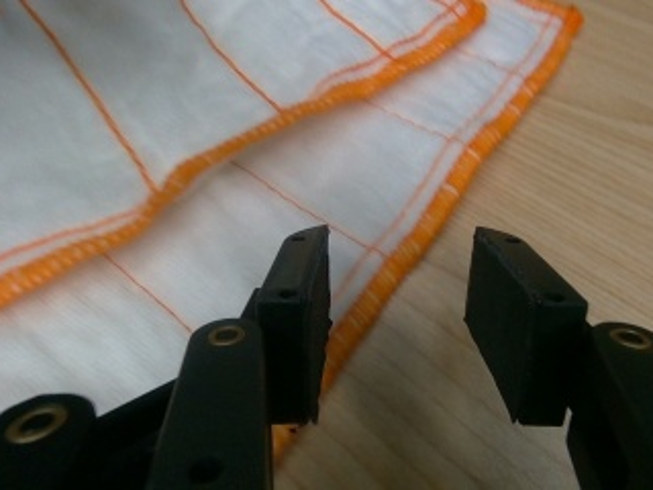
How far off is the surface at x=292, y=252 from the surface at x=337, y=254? 1.5 in.
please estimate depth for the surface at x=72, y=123 5.9 in.
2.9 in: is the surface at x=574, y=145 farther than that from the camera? Yes.
